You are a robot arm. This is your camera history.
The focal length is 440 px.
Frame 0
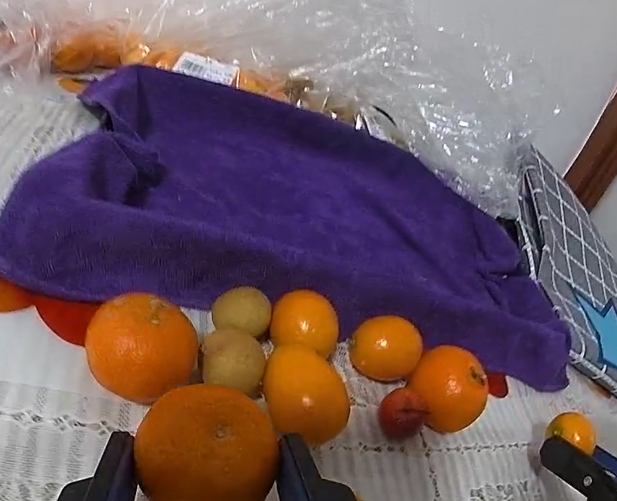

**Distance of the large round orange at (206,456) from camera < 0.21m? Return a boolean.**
true

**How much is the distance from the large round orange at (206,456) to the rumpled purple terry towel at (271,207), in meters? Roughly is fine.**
0.20m

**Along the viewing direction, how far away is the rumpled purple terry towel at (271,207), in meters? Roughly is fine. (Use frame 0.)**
0.28m

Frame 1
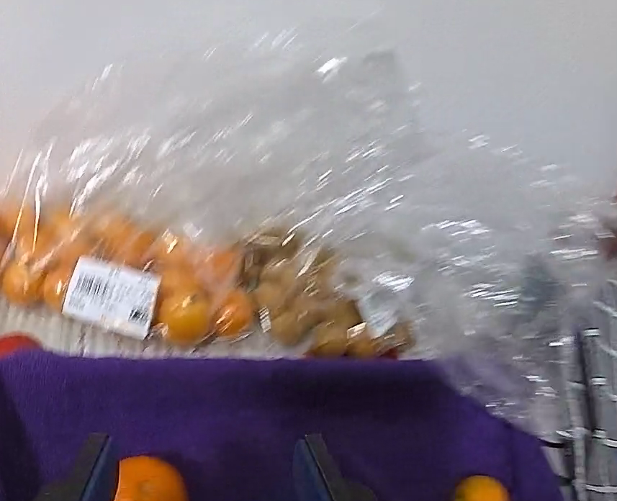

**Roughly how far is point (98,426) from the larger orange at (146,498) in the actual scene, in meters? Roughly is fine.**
0.05m

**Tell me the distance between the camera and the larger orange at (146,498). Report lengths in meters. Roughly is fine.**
0.15m

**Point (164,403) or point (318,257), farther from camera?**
point (318,257)

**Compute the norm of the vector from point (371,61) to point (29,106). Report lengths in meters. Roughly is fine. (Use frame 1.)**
0.26m

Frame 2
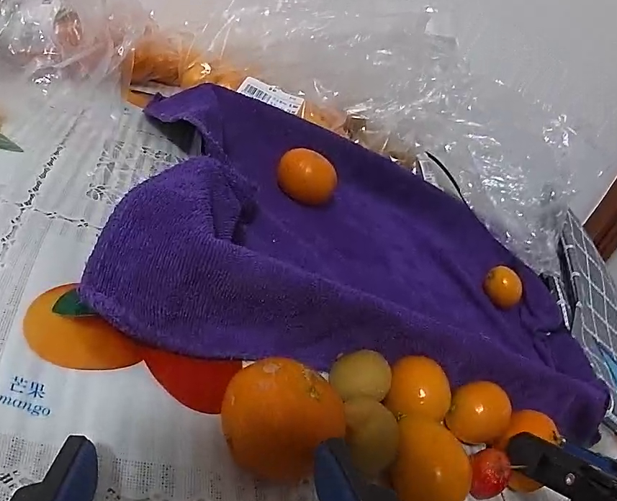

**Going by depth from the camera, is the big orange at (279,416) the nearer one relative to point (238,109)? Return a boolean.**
true

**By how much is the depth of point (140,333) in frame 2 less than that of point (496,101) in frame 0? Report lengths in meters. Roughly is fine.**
0.26m

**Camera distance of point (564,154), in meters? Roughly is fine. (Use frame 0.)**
0.68m

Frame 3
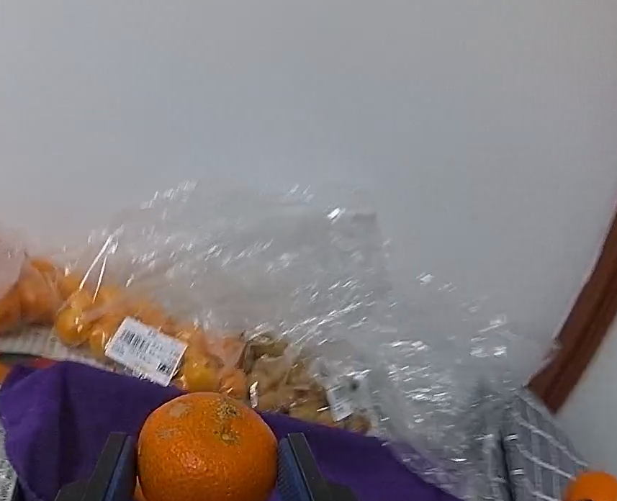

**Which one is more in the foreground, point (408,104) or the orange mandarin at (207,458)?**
the orange mandarin at (207,458)

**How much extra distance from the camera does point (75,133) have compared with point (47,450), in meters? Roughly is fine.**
0.18m

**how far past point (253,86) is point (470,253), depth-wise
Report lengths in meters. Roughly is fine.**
0.15m

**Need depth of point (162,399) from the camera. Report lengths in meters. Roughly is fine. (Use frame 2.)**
0.13m

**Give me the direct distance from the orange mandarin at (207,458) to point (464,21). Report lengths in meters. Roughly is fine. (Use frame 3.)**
0.52m

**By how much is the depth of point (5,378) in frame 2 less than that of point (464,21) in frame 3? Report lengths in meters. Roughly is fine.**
0.34m

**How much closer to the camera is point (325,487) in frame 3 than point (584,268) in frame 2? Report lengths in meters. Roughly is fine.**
0.41m

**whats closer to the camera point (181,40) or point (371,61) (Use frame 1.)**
point (181,40)

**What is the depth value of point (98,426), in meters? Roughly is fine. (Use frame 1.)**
0.19m

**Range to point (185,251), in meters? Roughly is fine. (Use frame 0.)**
0.18m

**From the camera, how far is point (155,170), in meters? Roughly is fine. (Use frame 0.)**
0.24m

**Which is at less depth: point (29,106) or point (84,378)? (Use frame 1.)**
point (84,378)

